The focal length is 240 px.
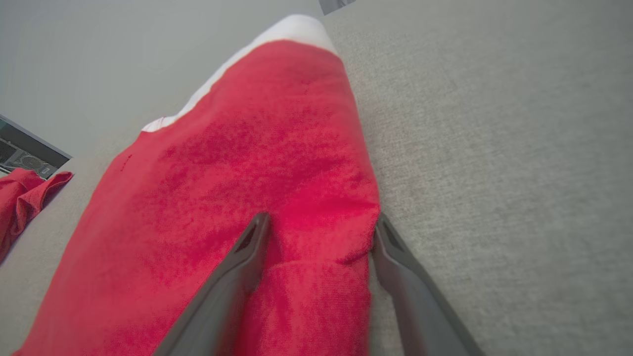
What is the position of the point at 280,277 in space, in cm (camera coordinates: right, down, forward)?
(-1.2, 3.3, 8.1)

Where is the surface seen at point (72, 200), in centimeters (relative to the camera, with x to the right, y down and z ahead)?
(-27.8, 2.5, 27.2)

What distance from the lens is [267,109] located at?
0.302ft

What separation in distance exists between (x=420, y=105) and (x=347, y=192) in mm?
68

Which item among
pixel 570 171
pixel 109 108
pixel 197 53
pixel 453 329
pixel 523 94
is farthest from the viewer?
pixel 109 108

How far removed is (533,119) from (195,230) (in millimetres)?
142

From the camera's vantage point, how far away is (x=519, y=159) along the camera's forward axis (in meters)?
0.09

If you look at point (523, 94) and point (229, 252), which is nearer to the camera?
point (229, 252)

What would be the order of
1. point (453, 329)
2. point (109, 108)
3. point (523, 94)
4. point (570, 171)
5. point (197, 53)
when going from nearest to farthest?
1. point (453, 329)
2. point (570, 171)
3. point (523, 94)
4. point (197, 53)
5. point (109, 108)

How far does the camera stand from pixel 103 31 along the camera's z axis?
1.789 feet

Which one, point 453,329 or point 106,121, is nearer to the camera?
point 453,329

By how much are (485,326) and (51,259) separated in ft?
1.04

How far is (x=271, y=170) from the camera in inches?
3.78

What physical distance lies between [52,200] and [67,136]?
68.7 centimetres

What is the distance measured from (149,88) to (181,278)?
0.75m

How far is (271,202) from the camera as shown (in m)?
0.10

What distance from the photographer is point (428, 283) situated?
0.225 ft

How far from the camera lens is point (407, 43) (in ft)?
0.54

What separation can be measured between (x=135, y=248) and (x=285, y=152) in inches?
2.92

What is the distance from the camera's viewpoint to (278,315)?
0.246 ft

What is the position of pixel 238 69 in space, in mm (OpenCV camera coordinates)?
(-30, -43, 97)

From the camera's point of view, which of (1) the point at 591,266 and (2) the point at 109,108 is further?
(2) the point at 109,108

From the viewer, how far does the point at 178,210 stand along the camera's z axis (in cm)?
10.1
